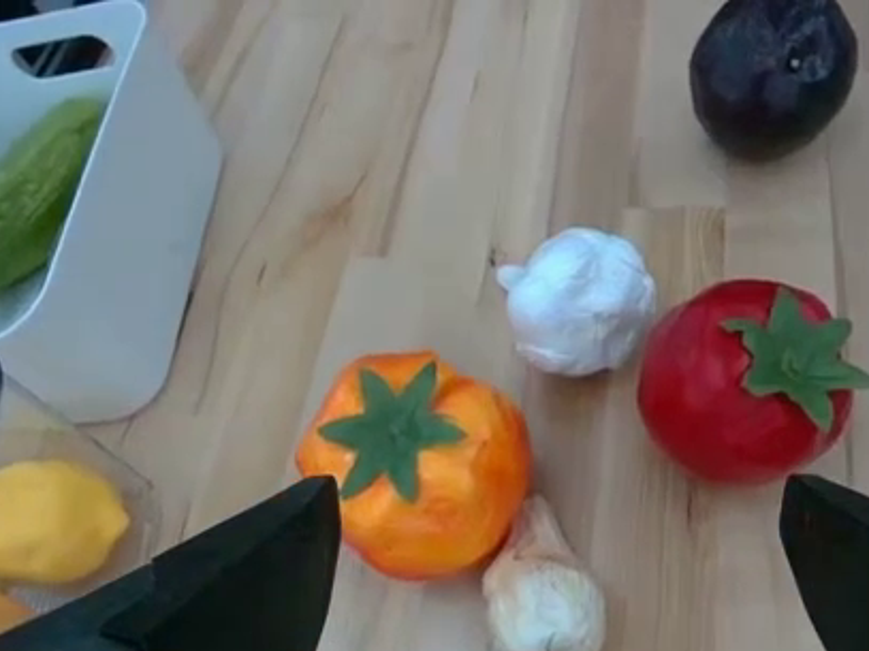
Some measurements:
Does nudging the red tomato @ column 748, row 378 toward the left edge of the picture mean closing in on the orange tomato @ column 413, row 462 sideways?
[1] no [2] yes
2
To slide the red tomato @ column 748, row 378 toward the orange tomato @ column 413, row 462, which way should I push it, right or left, from the camera's view?
[1] right [2] left
2
